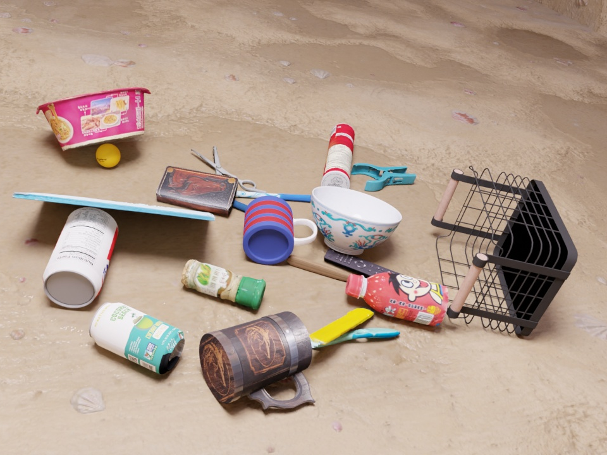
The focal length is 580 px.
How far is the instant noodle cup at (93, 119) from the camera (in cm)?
97.3
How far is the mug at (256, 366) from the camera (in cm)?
66.7
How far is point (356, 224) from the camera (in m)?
0.88
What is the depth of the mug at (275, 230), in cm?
87.3
